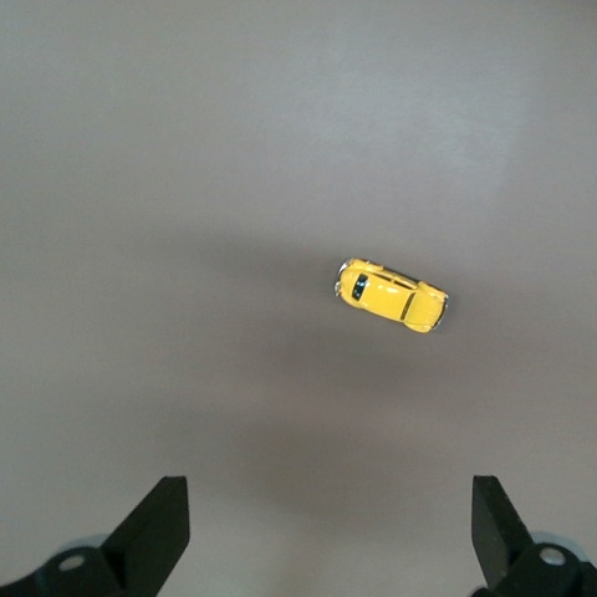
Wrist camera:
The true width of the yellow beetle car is 0.046m.
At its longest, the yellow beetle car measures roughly 0.113m.
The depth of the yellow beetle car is 0.463m.
